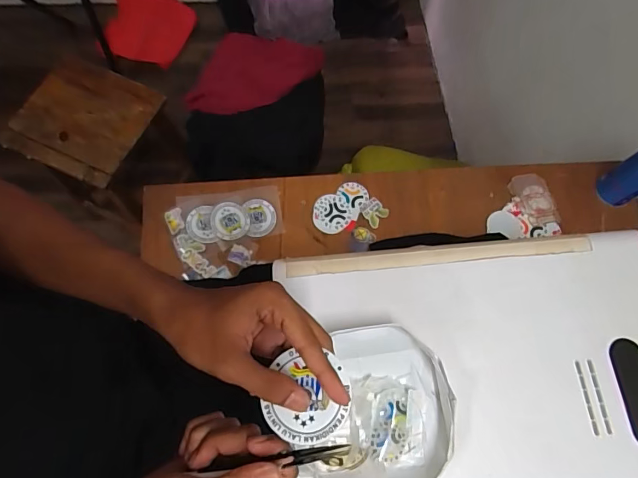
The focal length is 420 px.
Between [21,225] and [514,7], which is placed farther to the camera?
[514,7]

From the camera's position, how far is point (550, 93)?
1.74 metres

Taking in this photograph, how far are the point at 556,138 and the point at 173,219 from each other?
1.65 meters

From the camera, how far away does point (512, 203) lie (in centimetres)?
77.2

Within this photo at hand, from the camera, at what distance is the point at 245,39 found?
1155mm

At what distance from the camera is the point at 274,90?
111.8 cm

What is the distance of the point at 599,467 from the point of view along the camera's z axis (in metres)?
0.47

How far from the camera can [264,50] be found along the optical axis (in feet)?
3.67

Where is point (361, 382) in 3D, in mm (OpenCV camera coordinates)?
(49, 166, 489)

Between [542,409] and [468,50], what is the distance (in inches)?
67.56

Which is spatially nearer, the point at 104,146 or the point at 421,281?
the point at 421,281

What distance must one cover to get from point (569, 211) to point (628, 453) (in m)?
0.45

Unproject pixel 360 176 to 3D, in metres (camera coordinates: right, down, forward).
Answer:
(0.077, -0.115, 0.781)

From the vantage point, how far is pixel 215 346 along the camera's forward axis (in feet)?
0.97

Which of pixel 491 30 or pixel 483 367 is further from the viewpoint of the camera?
pixel 491 30

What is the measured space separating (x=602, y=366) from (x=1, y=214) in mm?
647

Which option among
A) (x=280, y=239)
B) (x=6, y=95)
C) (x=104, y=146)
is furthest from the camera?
(x=6, y=95)

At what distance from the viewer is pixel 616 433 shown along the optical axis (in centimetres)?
48.5

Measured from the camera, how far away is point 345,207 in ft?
2.47

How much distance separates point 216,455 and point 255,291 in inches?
4.91

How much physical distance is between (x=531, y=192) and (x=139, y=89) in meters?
1.01

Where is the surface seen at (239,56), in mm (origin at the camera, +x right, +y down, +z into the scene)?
(-214, -493, 1138)

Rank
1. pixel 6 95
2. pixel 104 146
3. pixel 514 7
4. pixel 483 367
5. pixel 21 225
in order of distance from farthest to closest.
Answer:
pixel 6 95 → pixel 514 7 → pixel 104 146 → pixel 483 367 → pixel 21 225
